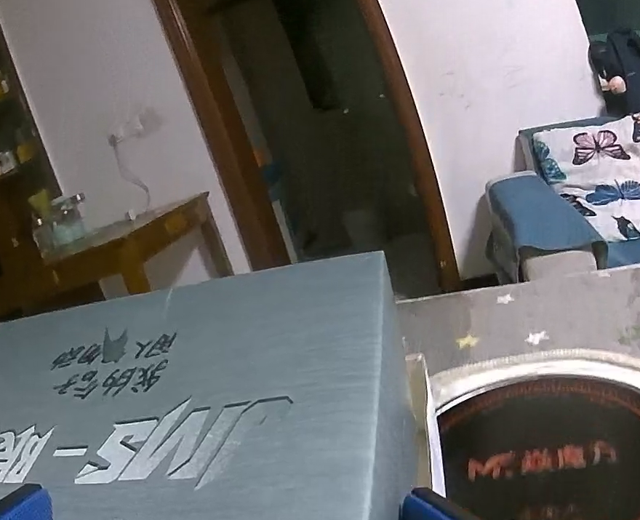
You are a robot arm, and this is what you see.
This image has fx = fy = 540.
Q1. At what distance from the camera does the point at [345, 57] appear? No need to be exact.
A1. Roughly 143 inches.

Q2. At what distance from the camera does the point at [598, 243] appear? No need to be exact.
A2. Roughly 47 inches.

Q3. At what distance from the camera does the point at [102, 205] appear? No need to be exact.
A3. Roughly 92 inches.

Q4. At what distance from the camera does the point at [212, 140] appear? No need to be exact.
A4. Roughly 86 inches.

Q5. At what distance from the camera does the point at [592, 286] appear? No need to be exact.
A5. Roughly 22 inches.

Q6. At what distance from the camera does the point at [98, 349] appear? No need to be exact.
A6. Roughly 7 inches.

